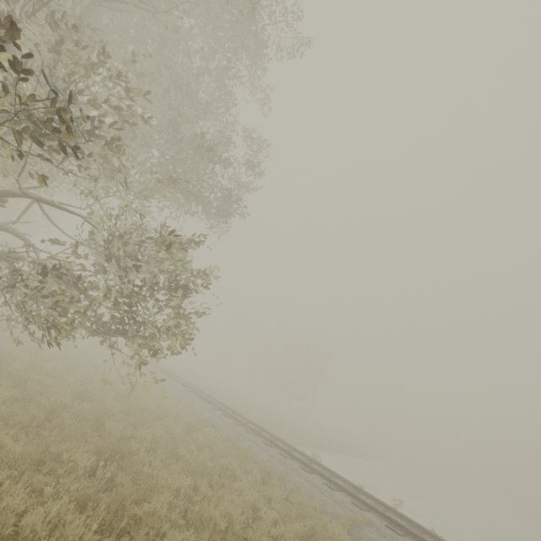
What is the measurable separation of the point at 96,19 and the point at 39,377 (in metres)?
11.7

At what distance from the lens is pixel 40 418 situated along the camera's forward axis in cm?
651

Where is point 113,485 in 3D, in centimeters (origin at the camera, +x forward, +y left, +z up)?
(583, 338, -464)

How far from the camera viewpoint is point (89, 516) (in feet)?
15.7

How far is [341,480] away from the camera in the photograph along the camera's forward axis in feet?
38.7

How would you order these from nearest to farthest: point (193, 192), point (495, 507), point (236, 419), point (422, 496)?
point (193, 192), point (236, 419), point (422, 496), point (495, 507)

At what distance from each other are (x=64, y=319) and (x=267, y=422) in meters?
33.8

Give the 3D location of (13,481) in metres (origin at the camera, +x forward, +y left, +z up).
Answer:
(4.66, 4.42, -3.64)

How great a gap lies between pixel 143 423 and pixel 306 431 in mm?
22005

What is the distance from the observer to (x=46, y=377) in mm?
9055

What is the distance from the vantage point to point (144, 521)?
4621 mm

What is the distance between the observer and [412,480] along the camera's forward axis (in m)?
33.8

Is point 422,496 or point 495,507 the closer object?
point 422,496

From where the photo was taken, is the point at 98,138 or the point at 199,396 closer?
the point at 98,138

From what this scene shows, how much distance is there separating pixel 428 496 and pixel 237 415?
82.6ft

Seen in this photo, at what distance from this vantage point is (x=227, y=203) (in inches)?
425

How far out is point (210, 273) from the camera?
36.8ft

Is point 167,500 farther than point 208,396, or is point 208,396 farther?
point 208,396

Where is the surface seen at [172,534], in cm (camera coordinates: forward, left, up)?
(460, 168, -449)

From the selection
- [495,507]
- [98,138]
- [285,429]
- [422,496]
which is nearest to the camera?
[98,138]
